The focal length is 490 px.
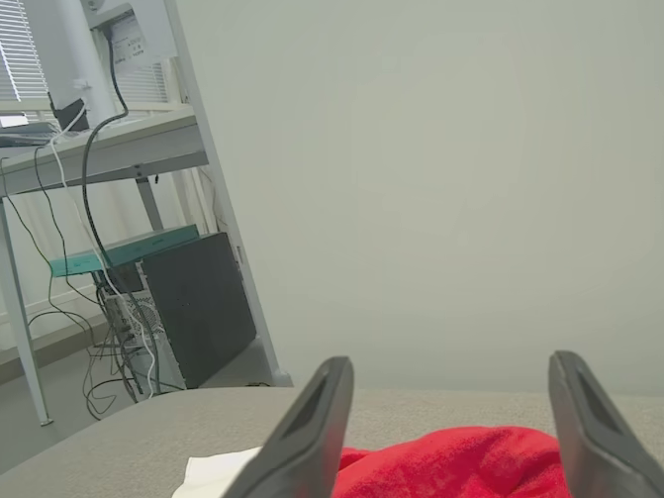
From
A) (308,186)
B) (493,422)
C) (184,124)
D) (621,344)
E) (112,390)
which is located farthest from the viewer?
(112,390)

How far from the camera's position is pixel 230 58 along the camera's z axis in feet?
2.985

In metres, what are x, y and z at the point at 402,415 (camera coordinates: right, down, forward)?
(0.065, 0.163, 0.464)

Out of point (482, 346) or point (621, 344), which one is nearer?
point (621, 344)

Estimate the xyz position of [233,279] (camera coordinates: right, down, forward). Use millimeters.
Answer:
(-386, 132, 2102)

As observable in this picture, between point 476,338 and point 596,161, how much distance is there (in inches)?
12.87

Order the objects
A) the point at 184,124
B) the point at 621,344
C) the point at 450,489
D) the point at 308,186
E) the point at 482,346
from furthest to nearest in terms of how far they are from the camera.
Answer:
the point at 184,124
the point at 308,186
the point at 482,346
the point at 621,344
the point at 450,489

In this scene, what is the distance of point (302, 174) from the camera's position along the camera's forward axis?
0.890m

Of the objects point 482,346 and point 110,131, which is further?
point 110,131

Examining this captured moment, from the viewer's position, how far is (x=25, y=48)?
2.777 meters

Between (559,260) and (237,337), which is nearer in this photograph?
(559,260)

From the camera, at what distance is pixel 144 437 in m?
0.563

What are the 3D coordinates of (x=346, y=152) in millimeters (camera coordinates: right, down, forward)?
(26, -151, 832)

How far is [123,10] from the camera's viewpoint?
124.4cm

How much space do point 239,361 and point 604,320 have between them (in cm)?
156.6

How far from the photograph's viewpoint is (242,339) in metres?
2.124

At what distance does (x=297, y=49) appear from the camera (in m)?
0.837

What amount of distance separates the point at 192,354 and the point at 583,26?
1580 millimetres

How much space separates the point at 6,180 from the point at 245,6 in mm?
979

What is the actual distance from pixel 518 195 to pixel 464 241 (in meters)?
0.109

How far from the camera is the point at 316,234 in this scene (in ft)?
2.971

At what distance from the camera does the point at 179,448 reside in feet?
1.648

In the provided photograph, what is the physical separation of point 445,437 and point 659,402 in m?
0.295
